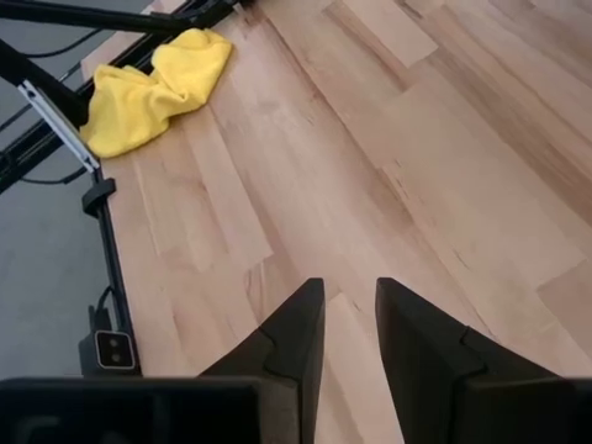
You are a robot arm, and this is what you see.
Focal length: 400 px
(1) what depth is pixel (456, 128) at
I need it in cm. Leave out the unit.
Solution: 39.1
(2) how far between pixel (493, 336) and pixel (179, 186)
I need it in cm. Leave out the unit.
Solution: 40.9
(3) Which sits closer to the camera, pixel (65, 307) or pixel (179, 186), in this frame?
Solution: pixel (179, 186)
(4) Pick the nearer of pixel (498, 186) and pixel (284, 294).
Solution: pixel (498, 186)
